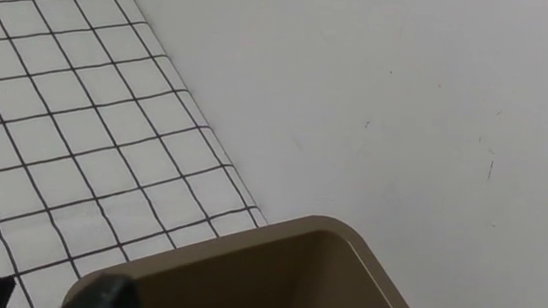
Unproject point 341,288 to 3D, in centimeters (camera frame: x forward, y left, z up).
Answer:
(68.0, -5.0, -10.0)

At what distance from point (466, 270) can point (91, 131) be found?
1.171 ft

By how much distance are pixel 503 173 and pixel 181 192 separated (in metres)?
0.311

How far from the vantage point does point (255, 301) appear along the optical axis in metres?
0.687

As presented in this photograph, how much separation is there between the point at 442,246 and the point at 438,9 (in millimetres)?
162

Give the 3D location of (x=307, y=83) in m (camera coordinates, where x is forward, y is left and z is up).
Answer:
(0.713, -0.026, 0.056)

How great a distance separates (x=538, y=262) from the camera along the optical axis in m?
0.547

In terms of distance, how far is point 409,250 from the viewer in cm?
64.8

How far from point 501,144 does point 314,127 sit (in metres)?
0.195

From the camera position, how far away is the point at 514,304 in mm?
572

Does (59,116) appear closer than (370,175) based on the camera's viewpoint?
No

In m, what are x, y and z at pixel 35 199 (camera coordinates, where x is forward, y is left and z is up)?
(0.723, 0.185, -0.035)

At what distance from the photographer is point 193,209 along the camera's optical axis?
0.768 meters

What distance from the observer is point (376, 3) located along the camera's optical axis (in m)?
0.629

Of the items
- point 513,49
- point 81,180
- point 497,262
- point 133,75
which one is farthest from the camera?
point 133,75

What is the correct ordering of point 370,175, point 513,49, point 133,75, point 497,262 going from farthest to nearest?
point 133,75 > point 370,175 > point 497,262 > point 513,49

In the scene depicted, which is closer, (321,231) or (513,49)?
(513,49)

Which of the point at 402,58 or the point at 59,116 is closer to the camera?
the point at 402,58

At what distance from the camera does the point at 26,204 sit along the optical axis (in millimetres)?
718

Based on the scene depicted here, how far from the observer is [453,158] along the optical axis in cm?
59.2

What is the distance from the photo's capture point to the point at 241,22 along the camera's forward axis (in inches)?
30.60

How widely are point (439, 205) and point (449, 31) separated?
120mm

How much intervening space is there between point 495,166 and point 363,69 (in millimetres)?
136
